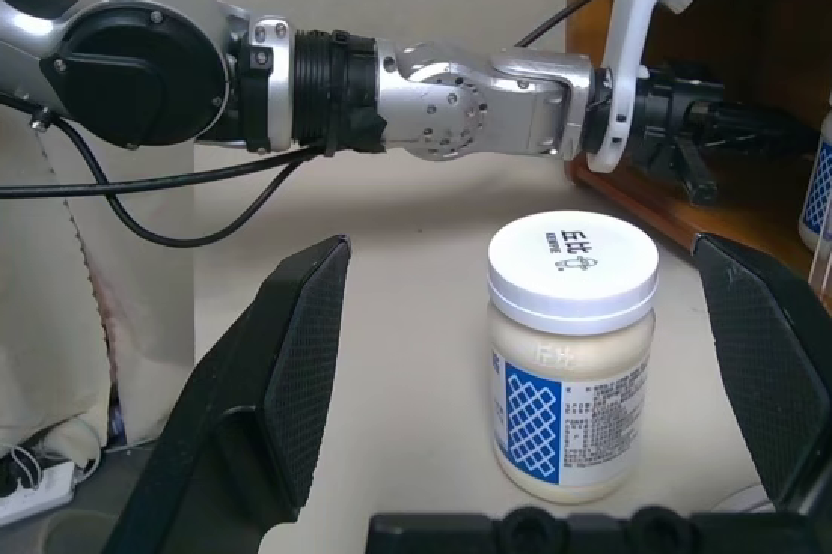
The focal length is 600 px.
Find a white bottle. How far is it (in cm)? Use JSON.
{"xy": [570, 273], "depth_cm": 18.8}
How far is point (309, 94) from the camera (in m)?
0.279
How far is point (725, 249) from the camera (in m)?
0.100
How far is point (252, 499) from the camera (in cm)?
7.2
